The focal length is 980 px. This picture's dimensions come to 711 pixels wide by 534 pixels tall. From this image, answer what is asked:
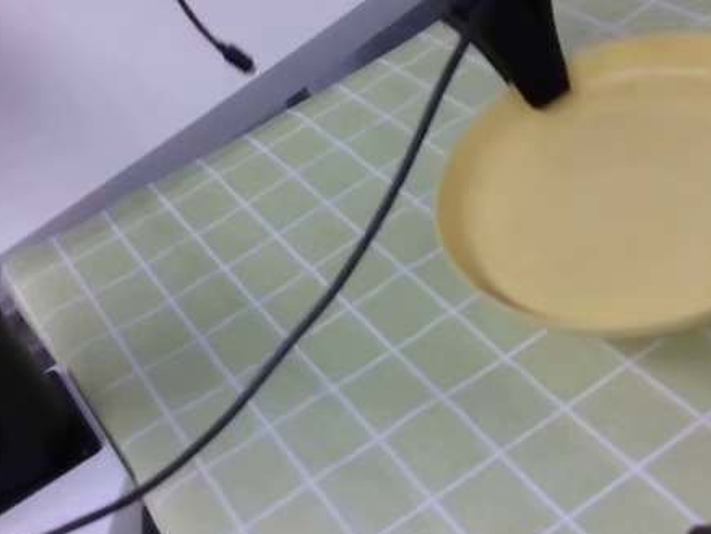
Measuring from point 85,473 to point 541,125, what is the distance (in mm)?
291

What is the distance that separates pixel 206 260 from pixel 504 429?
0.235 m

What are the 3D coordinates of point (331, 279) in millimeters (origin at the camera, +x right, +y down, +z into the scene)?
(-13, 7, 566)

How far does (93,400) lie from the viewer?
543 millimetres

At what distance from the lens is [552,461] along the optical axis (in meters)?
0.439

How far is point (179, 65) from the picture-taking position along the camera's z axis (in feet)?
2.611

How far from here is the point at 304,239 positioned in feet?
1.967

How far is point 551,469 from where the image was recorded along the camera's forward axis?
43.6cm

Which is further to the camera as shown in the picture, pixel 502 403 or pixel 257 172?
pixel 257 172

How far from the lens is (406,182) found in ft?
2.008

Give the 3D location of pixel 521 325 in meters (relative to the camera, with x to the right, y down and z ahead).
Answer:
(0.085, 0.030, 0.501)

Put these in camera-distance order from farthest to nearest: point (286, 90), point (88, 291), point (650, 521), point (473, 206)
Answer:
point (286, 90) → point (88, 291) → point (473, 206) → point (650, 521)

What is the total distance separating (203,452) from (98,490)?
0.055m

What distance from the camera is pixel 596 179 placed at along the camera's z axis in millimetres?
482

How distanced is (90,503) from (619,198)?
0.297 metres

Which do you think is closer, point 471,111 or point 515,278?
point 515,278

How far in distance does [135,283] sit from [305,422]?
0.176 metres

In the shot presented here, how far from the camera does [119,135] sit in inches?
29.38

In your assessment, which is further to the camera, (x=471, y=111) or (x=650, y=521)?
(x=471, y=111)

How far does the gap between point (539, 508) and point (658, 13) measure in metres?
0.386

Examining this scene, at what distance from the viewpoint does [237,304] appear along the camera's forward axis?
573 mm

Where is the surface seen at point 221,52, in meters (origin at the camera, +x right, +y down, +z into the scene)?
(-0.105, -0.168, 0.793)

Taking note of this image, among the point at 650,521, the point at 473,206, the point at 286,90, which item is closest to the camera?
the point at 650,521
